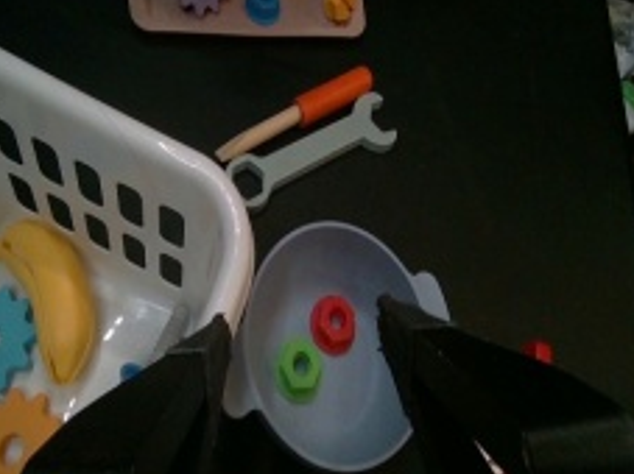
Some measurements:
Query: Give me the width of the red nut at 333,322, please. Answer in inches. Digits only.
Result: 1.2
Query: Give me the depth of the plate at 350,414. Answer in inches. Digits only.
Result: 11.9
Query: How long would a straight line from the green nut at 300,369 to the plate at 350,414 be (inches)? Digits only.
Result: 1.6
